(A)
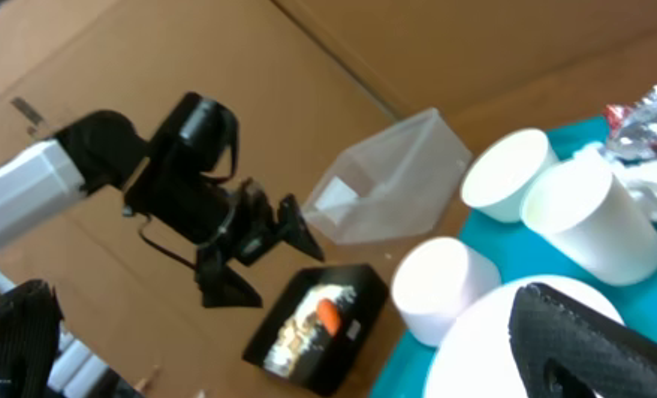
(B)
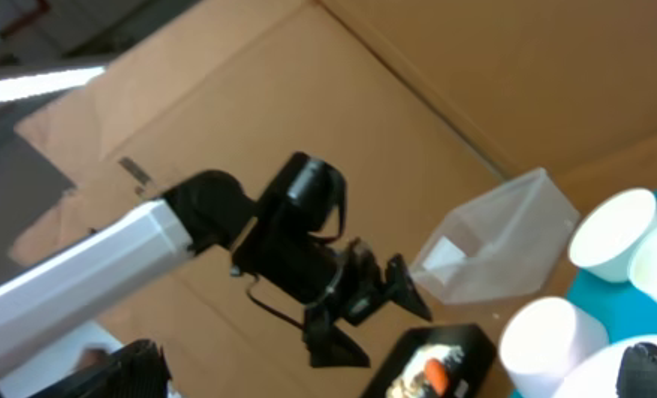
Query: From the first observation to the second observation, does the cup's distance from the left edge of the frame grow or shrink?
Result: Grow.
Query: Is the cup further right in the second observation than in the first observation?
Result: Yes.
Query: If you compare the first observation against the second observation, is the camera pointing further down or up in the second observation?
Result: Up.
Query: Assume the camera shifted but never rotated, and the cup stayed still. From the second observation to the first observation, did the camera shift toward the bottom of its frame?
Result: Yes.
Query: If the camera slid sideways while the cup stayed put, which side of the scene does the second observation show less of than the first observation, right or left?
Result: Right.
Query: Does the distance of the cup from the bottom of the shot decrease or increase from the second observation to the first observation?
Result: Increase.
